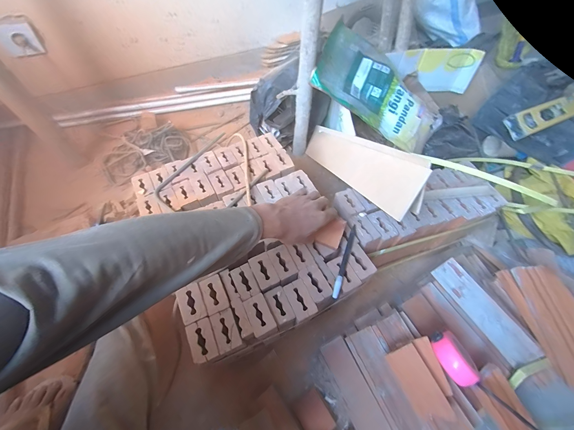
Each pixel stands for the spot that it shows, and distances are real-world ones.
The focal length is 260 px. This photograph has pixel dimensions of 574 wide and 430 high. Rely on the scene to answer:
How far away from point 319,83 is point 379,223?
0.413 metres

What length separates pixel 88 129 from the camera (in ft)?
3.253

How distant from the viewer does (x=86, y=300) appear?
8.17 inches

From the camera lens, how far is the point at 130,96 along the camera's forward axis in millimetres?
1079

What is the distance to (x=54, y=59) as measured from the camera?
2.950ft

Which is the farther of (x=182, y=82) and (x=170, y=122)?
(x=182, y=82)

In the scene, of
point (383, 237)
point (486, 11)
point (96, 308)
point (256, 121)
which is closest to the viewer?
point (96, 308)

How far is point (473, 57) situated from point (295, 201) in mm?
932

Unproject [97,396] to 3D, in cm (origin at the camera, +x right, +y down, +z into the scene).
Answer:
(-22.4, 21.6, 30.3)

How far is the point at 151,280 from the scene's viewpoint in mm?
253

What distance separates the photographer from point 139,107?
1.019 m

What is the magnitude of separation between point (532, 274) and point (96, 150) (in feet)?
4.612

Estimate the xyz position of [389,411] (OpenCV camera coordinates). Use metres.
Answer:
(0.196, 0.378, 0.491)

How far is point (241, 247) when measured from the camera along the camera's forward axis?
13.39 inches

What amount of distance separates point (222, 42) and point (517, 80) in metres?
1.036

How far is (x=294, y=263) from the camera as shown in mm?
473

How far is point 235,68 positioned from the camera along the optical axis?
1.156 m

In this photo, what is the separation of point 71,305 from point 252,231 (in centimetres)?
18.8

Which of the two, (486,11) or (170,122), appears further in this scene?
(486,11)

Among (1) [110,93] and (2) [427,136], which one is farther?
(1) [110,93]

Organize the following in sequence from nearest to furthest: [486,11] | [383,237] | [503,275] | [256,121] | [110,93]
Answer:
[383,237], [503,275], [256,121], [110,93], [486,11]

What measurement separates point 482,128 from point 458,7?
1.675 ft

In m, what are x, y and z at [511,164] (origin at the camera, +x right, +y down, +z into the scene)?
(0.668, -0.151, 0.765)
